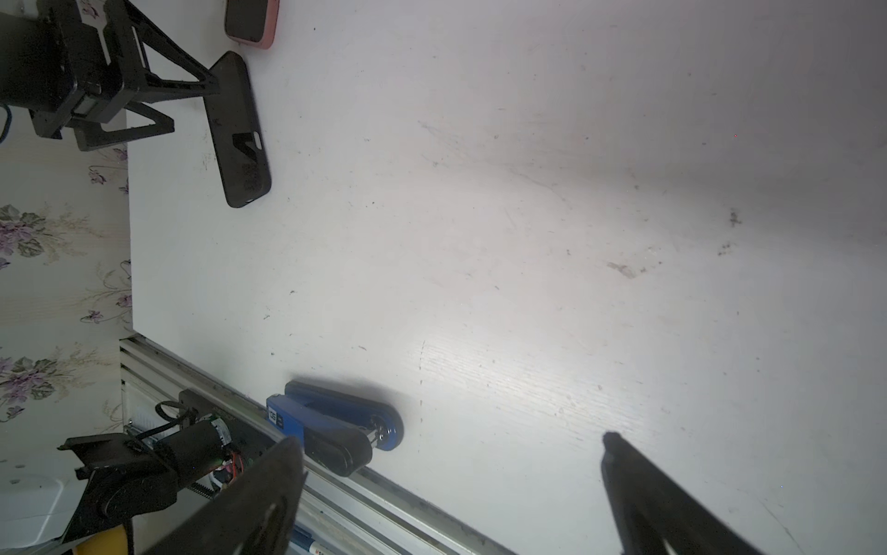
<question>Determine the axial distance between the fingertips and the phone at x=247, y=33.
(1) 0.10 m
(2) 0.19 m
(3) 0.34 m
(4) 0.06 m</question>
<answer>(3) 0.34 m</answer>
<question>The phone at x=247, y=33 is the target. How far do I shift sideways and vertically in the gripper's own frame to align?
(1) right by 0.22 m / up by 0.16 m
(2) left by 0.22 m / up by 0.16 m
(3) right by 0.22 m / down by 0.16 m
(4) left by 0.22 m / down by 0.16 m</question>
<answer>(2) left by 0.22 m / up by 0.16 m</answer>
